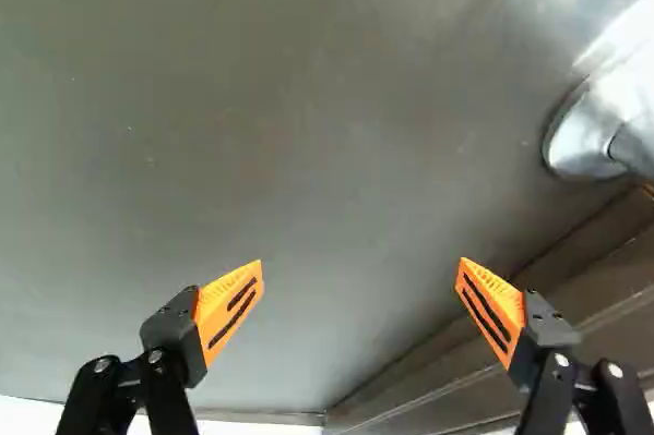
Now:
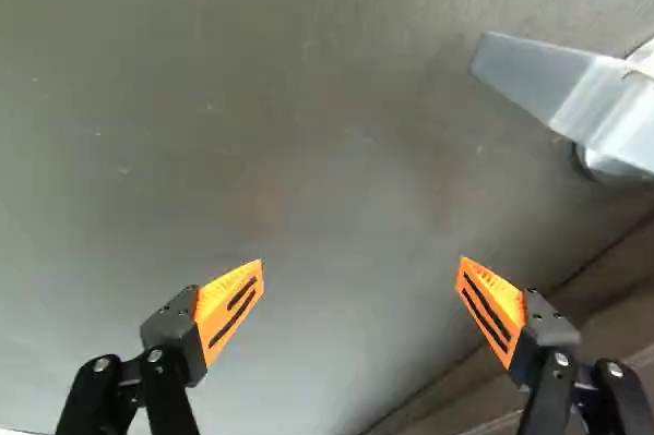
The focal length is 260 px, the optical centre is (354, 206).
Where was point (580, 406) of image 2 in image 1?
on the gripper
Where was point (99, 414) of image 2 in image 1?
on the gripper
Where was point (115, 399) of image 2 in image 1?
on the gripper
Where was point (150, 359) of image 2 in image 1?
on the gripper
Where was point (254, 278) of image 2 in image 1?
moved
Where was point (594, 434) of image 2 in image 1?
on the gripper
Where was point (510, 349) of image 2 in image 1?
on the gripper
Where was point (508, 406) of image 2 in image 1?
[473, 366]
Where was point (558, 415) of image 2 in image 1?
on the gripper
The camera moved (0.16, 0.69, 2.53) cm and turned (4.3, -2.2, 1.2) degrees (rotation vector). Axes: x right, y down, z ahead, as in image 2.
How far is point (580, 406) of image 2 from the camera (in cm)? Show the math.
Same point in image 1: it moves with the camera, so can't triangulate
Depth by eye ≈ 10.3 cm
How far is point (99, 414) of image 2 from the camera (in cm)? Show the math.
Same point in image 1: it moves with the camera, so can't triangulate
Depth by eye ≈ 8.3 cm
